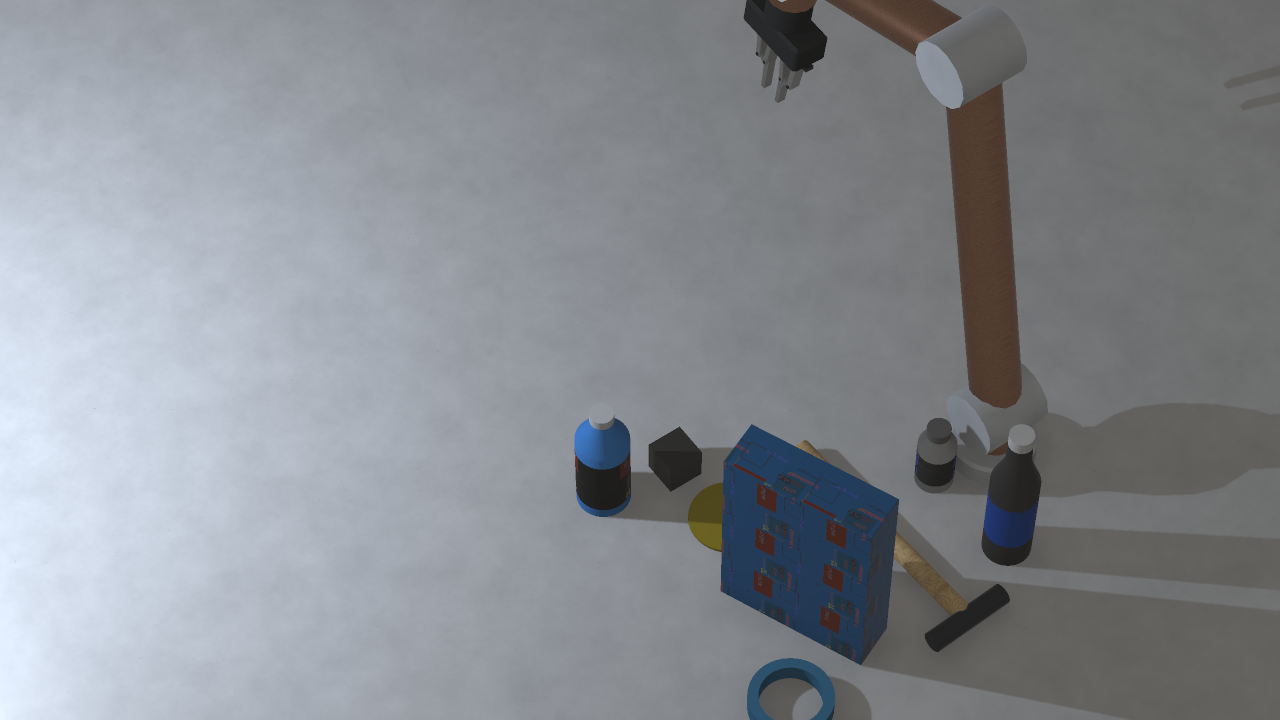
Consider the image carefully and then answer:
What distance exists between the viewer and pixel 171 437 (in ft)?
14.063

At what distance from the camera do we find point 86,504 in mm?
4229

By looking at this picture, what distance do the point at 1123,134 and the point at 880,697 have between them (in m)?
0.920

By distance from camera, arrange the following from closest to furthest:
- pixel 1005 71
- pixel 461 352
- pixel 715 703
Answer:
1. pixel 1005 71
2. pixel 715 703
3. pixel 461 352

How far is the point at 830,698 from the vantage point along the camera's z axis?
4035 millimetres

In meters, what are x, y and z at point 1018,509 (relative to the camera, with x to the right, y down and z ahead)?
(0.442, 0.174, 4.071)

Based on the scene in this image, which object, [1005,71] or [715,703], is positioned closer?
[1005,71]

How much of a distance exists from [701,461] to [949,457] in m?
0.301

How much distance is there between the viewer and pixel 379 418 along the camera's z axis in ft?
14.112

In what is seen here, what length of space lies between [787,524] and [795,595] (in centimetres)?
13.8

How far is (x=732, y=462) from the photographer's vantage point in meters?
3.926

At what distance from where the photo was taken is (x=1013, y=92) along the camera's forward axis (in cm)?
460.5

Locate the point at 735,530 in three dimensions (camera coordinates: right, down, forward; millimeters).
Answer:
(110, 197, 4025)

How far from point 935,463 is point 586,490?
41.9cm

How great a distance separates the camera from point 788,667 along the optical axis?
406.0 centimetres

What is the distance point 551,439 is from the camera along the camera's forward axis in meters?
4.281

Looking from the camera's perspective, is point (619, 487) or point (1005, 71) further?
point (619, 487)
